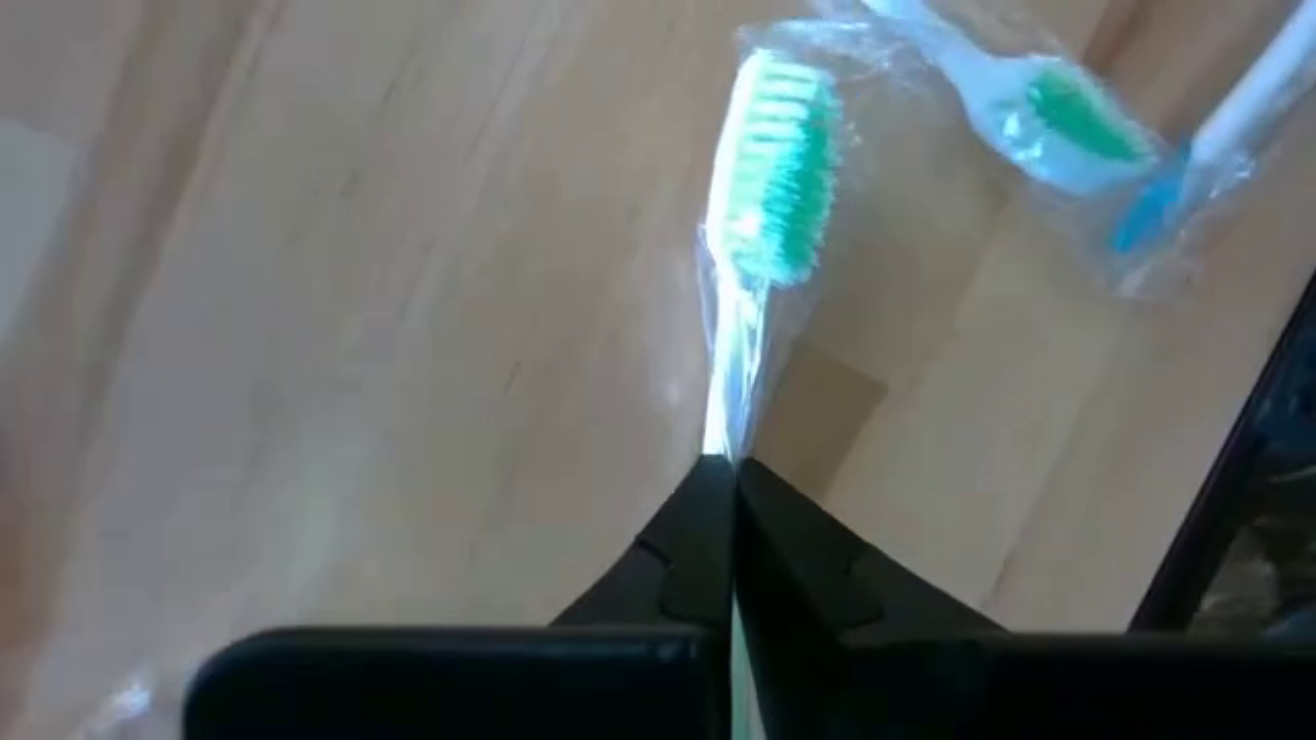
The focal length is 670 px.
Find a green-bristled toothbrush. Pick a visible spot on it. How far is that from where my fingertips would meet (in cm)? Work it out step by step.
Where the fingertips would meet: pixel (724, 491), depth ≈ 11.0 cm
Green-bristled toothbrush: pixel (778, 153), depth ≈ 10.7 cm
Ahead = object depth − fingertip depth = 10.7 − 11.0 = -0.3 cm
Right of the fingertips ≈ 0.9 cm
Down from the fingertips ≈ -5.5 cm
Distance = √(ahead² + right² + down²) = √((-0.3)² + 0.9² + (-5.5)²) = 5.6 cm
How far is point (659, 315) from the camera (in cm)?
11.2
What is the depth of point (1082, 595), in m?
0.17
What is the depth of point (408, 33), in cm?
9.0
